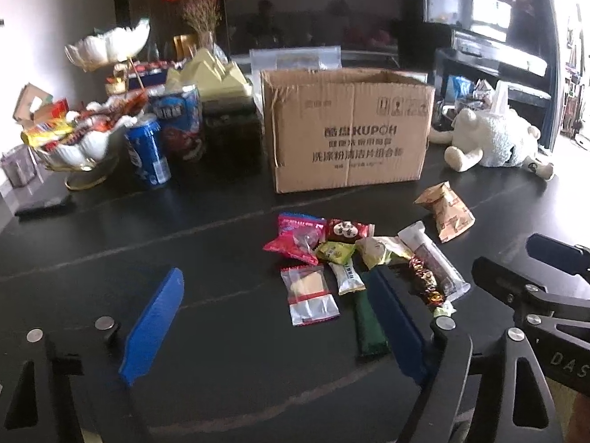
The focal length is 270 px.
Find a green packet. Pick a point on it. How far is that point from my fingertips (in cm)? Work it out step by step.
Where the fingertips would meet: at (273, 266), depth ≈ 13.1 cm
Green packet: at (338, 252), depth ≈ 27.5 cm
Ahead = object depth - fingertip depth = 27.5 - 13.1 = 14.4 cm
Right of the fingertips ≈ 6.7 cm
Down from the fingertips ≈ 2.6 cm
Straight-line distance = √(ahead² + right² + down²) = √(14.4² + 6.7² + 2.6²) = 16.1 cm
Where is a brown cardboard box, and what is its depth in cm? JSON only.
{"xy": [340, 128], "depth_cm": 33.3}
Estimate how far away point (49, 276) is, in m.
0.26
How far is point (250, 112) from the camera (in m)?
0.49
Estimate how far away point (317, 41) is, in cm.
154.9
